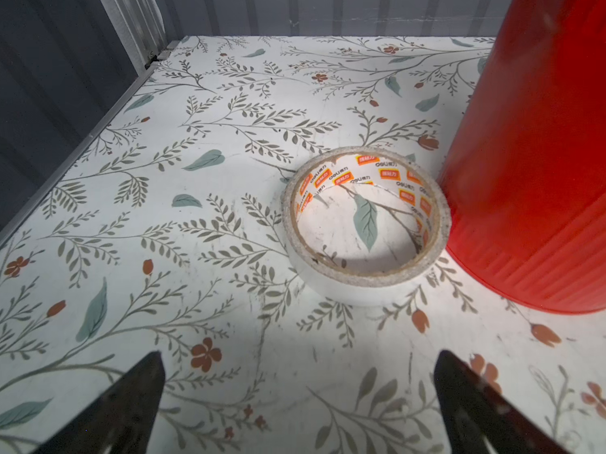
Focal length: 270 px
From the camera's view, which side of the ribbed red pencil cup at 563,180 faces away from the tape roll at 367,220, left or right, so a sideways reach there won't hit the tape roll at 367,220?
Right.

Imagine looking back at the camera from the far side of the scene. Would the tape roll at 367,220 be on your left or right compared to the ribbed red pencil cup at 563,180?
Right.

